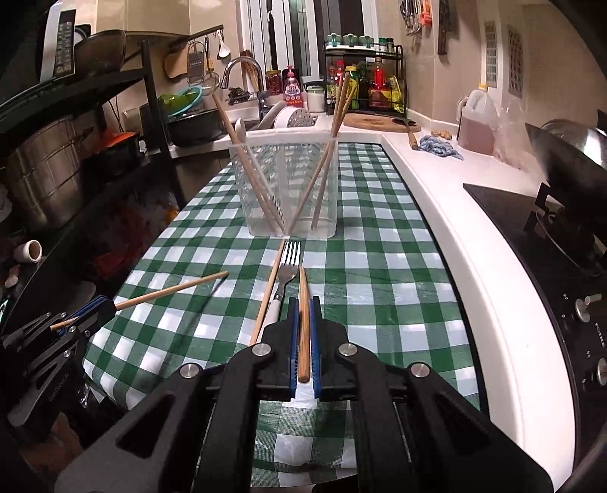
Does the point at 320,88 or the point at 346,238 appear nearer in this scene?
the point at 346,238

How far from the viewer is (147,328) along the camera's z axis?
0.24 m

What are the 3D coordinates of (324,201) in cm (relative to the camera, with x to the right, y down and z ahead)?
(3.0, -6.5, 32.4)

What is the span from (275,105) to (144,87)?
0.82 m

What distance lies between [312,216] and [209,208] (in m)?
0.24

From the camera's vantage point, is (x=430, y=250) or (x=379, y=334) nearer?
(x=379, y=334)

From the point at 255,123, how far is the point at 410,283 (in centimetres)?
114.0

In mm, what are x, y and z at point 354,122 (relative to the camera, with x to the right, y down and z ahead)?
(189, -465, 759)

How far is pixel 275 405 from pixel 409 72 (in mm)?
1286

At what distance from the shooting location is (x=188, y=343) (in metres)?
0.23

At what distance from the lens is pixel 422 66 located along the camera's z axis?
0.65 m

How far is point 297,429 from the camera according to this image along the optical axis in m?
0.16

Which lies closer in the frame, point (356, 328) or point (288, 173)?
point (356, 328)

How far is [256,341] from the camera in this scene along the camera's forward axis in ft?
0.73

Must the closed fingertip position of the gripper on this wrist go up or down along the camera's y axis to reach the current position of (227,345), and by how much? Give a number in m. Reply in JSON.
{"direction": "down", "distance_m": 0.068}

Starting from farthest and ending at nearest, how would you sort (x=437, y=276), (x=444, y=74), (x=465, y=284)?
1. (x=444, y=74)
2. (x=437, y=276)
3. (x=465, y=284)

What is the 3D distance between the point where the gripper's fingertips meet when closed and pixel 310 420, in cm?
12.0

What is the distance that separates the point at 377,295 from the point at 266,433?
19.5 centimetres

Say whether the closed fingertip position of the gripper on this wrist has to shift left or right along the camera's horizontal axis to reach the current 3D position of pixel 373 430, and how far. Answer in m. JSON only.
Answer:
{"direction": "right", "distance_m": 0.017}

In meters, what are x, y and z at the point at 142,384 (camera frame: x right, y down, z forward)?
(-0.181, 0.153, 0.180)

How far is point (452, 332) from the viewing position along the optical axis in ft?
0.70

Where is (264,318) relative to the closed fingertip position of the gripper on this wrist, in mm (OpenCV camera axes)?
(-45, 43, 123)

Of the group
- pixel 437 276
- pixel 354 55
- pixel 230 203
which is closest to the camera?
pixel 437 276

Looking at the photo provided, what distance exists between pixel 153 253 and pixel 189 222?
0.332 feet

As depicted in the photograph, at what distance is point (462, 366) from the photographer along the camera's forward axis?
17.9cm

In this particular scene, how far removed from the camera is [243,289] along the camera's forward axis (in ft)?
0.94

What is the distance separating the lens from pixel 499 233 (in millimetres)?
253
